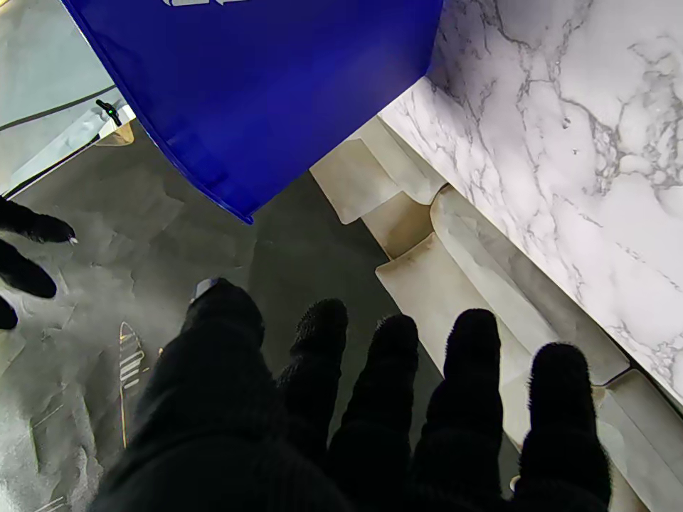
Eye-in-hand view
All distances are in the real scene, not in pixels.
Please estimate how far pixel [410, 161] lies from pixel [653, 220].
Taking depth into account, pixel [410, 161] and pixel [653, 220] are 0.578 m apart.
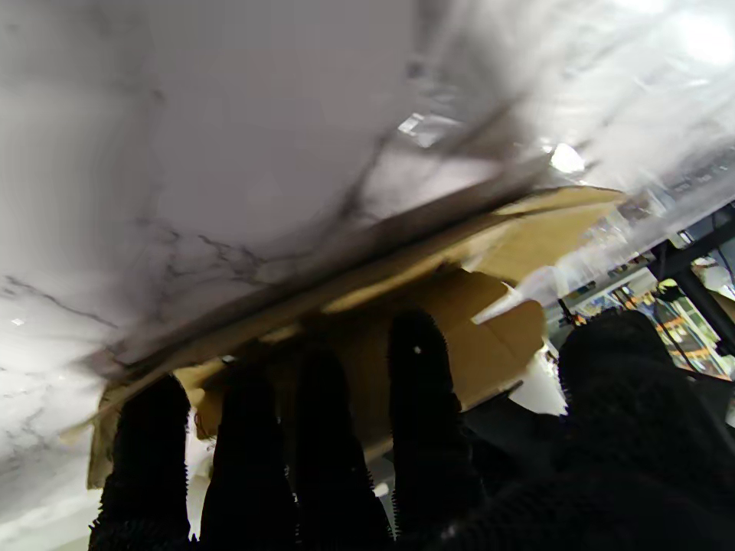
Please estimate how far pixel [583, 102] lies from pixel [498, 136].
Taking depth into account, pixel [583, 102] and pixel [498, 136] are 0.029 m apart.
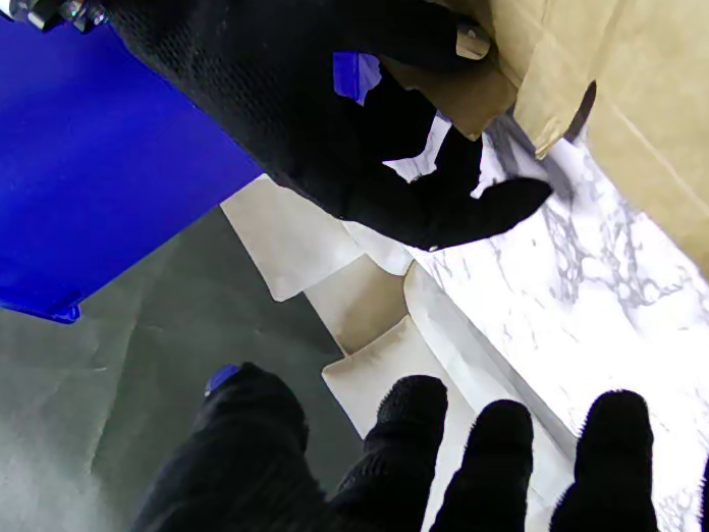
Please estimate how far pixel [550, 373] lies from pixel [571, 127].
Taking depth into account, pixel [550, 373] and pixel [571, 127] are 0.231 m apart.
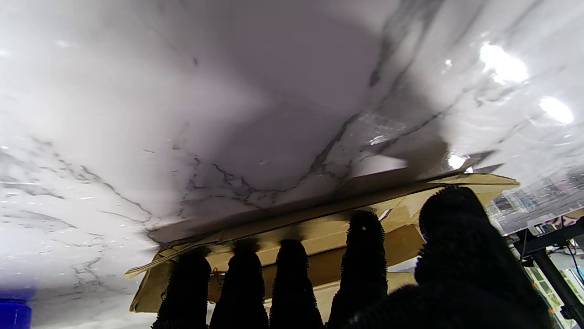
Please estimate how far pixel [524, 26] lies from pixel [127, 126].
Taking depth into account, pixel [524, 26] and pixel [127, 126] are 0.103 m apart.
